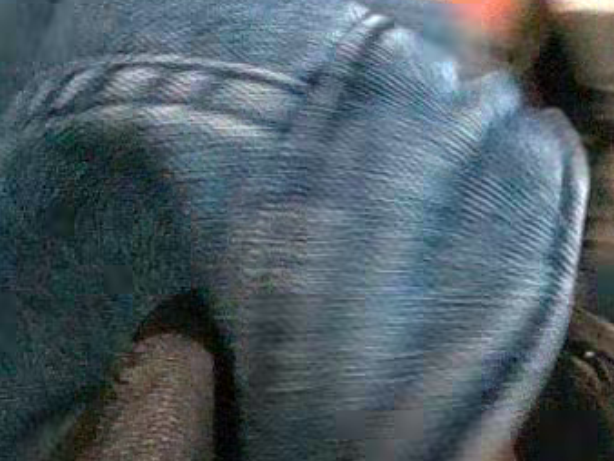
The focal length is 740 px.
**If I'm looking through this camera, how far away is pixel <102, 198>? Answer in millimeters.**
98 millimeters

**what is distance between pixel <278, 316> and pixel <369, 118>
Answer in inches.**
1 inch

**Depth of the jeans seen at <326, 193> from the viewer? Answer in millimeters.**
81 millimeters

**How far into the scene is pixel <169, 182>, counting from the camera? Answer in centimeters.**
9 centimeters

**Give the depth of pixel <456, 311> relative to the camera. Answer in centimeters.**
8 centimeters

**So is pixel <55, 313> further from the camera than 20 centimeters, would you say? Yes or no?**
no

